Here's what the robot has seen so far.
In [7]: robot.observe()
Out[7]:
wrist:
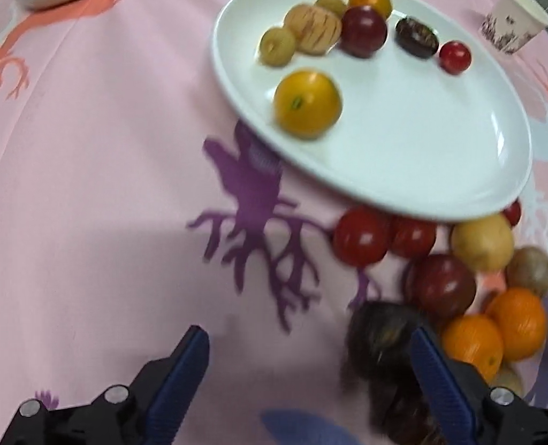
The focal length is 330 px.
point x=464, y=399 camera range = 65 mm.
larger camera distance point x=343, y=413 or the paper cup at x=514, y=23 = The paper cup at x=514, y=23.
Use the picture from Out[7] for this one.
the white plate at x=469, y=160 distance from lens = 212 mm.
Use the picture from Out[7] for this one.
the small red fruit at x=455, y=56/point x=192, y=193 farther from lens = The small red fruit at x=455, y=56.
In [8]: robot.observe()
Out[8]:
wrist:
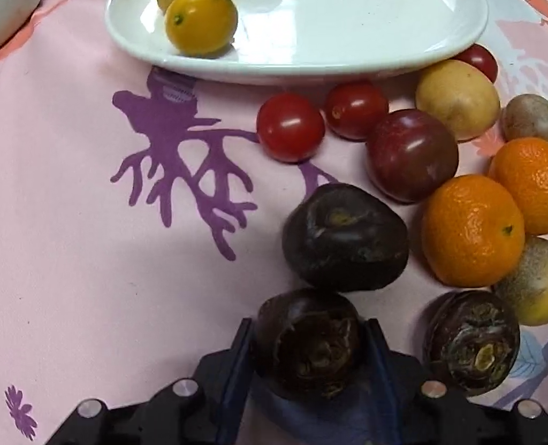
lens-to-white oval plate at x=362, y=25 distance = 173 mm.
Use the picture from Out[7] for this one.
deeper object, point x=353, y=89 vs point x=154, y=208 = Point x=353, y=89.
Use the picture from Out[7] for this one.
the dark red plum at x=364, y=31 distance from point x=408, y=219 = 148 mm.
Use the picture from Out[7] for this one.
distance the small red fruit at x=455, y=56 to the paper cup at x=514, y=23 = 131 mm.
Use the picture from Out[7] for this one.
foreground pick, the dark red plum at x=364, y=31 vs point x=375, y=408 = Point x=375, y=408.
